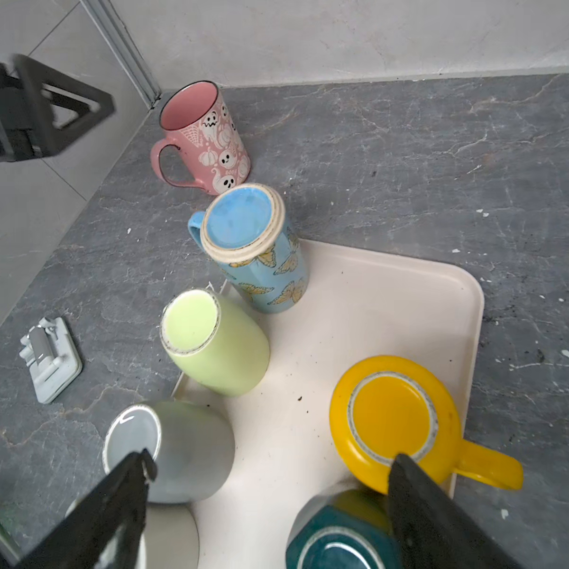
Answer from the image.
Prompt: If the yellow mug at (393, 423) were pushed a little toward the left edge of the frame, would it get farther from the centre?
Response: No.

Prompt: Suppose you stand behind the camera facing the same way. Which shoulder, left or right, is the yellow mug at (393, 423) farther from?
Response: Left.

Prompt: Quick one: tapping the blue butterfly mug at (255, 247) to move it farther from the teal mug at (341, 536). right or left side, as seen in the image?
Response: Right.

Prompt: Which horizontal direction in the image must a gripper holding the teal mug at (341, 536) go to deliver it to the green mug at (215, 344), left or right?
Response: Left.

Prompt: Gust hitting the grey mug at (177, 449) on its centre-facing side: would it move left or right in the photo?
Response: Left.

